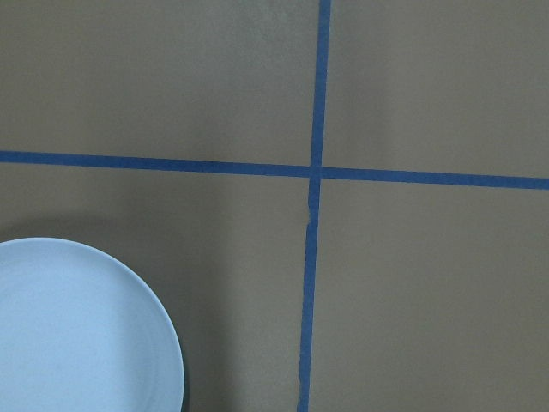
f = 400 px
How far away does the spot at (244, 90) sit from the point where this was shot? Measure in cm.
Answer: Around 34 cm.
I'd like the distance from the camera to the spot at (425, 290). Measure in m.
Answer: Around 0.35 m.
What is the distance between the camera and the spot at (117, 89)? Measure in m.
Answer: Around 0.34 m.
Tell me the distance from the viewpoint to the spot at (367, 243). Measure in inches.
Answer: Around 14 in.
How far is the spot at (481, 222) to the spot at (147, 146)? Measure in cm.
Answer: Around 30 cm.
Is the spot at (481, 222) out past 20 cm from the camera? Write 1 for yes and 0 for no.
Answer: 1
